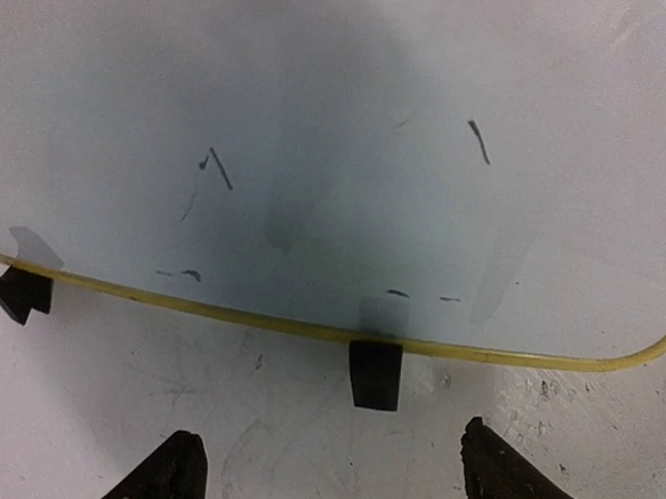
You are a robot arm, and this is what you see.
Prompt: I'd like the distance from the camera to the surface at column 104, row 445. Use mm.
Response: ~136 millimetres

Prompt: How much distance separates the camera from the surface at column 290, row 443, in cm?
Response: ~12.6 centimetres

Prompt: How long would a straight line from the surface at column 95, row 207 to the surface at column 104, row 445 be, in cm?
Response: ~11.6 centimetres

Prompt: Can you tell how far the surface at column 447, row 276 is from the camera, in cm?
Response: ~7.6 centimetres

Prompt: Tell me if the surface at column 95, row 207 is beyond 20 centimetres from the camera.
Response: nope

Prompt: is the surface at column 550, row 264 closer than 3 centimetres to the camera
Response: nope

